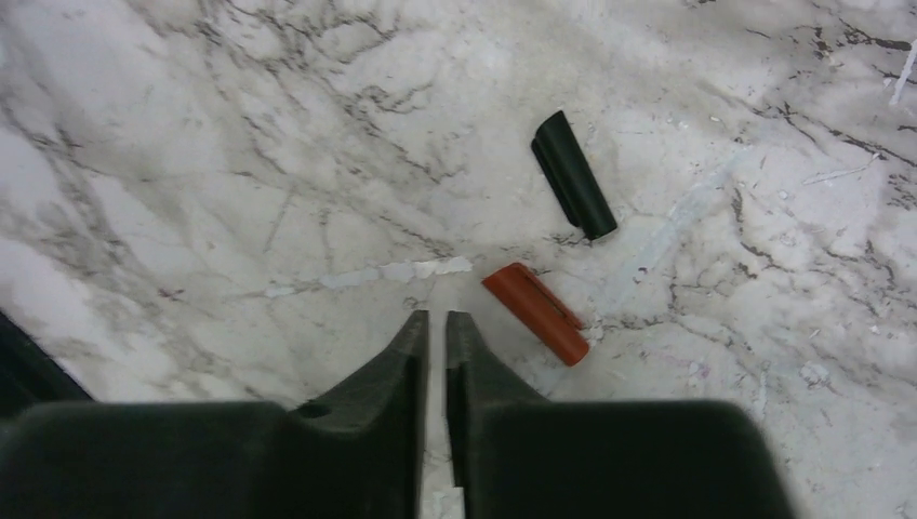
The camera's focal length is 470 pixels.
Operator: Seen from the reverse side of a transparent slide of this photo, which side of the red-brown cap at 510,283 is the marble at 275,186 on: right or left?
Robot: Right
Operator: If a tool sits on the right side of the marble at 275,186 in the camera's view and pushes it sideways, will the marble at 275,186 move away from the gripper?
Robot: Yes
